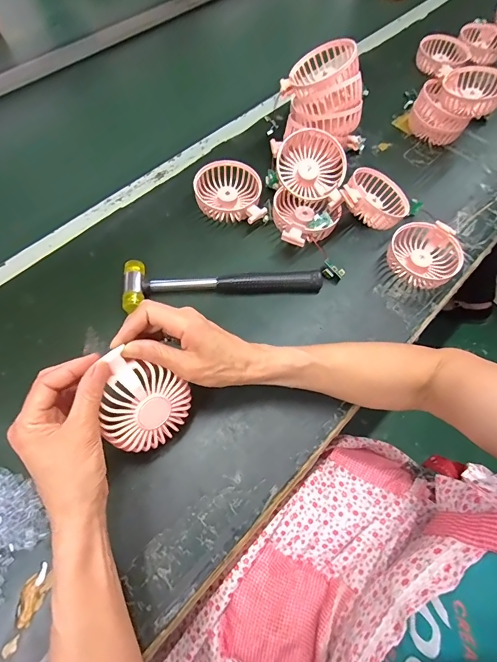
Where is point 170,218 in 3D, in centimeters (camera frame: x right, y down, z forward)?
(-10.4, -15.1, 51.0)

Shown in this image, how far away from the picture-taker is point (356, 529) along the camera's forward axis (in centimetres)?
42.2

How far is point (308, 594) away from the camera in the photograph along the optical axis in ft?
1.328

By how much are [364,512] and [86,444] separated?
12.36 inches

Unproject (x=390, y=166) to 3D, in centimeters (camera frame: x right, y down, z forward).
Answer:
(22.2, -25.6, 59.2)

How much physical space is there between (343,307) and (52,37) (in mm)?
1219

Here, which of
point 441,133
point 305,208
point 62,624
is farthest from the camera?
point 441,133

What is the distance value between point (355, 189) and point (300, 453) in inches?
13.04

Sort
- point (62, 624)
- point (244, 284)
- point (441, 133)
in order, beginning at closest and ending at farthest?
point (62, 624) < point (244, 284) < point (441, 133)

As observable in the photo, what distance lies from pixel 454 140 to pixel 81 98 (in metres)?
1.027

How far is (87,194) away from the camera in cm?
125.9

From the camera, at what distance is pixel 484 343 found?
1.241 m

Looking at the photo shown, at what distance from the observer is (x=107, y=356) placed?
1.042 ft

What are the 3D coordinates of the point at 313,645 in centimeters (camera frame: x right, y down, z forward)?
(6.4, 31.3, 37.8)

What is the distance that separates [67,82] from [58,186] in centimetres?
29.5

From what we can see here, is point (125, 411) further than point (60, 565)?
Yes

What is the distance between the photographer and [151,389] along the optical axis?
331 mm

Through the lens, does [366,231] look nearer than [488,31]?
Yes

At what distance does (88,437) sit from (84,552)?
80 mm

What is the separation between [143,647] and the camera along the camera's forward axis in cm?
31.2

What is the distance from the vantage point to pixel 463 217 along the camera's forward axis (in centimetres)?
54.4

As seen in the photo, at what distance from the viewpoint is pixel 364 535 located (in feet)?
1.378

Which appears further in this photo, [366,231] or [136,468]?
[366,231]
